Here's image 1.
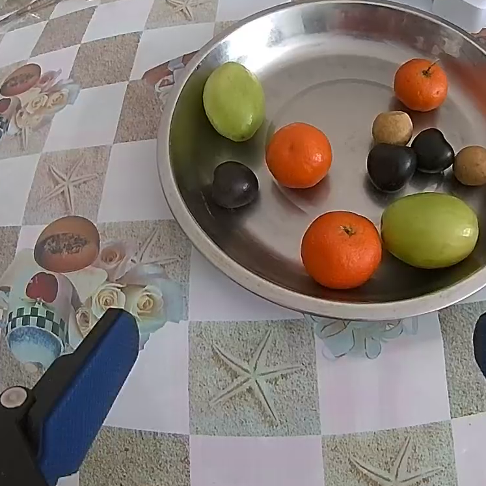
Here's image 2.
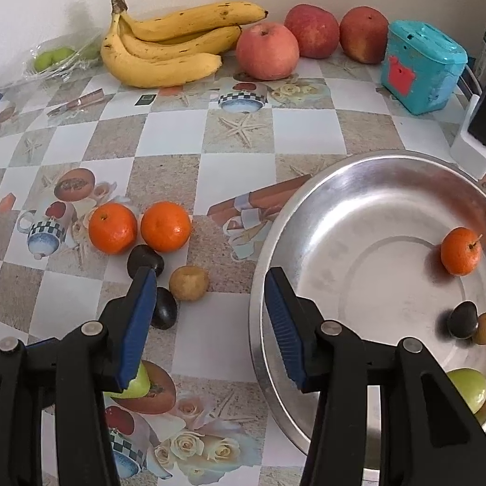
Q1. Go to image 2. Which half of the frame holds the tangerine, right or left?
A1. left

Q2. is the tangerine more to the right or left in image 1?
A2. right

